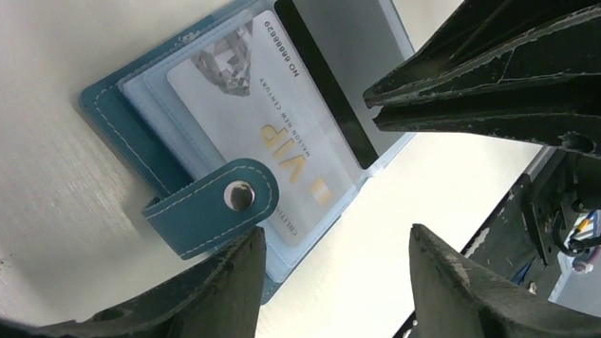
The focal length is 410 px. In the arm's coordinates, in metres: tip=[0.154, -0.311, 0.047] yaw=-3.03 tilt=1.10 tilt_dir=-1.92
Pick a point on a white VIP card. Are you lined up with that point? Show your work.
White VIP card: at (244, 86)
Where the gripper would land if lowered straight down: (289, 230)
Gap right in the picture ≈ -0.022 m
Gap up in the picture ≈ 0.056 m
Picture right, in the arm's axes = (cos(yaw), sin(yaw)) = (cos(-3.03), sin(-3.03)) = (-0.994, -0.111)
Picture up, in the arm's axes = (-sin(yaw), cos(yaw)) = (0.111, -0.994)
Move = gap right * picture right + gap up * picture up = -0.022 * (-0.994, -0.111) + 0.056 * (0.111, -0.994) = (0.028, -0.053) m
New position = tip + move = (0.154, -0.311) + (0.028, -0.053) = (0.182, -0.364) m
Distance to move = sqrt(0.028^2 + (-0.053)^2) = 0.060 m
Lined up (within 0.02 m)? 0.060 >= 0.02, so no
